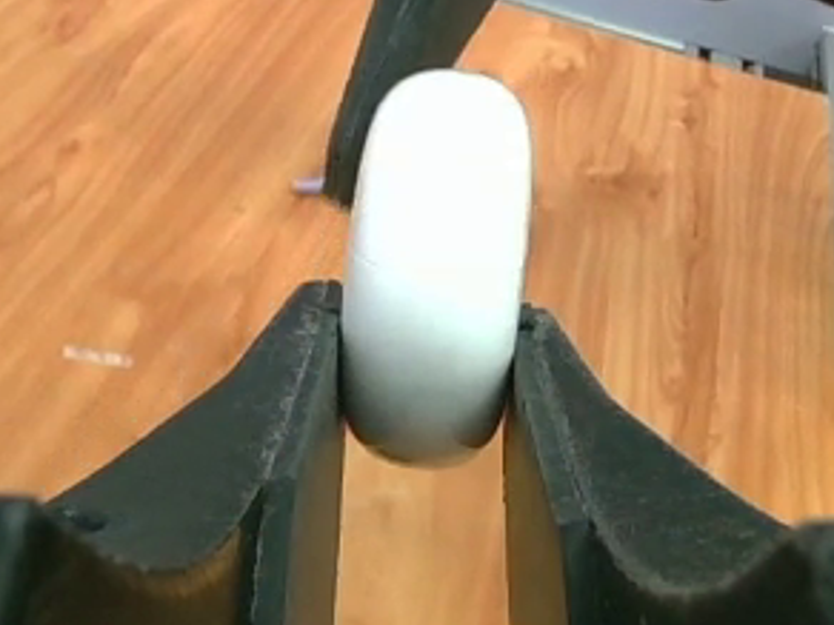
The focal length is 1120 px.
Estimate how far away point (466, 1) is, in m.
0.167
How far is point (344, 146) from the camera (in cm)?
15.0
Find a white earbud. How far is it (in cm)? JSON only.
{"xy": [441, 226], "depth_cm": 11.9}
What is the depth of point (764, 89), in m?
0.690
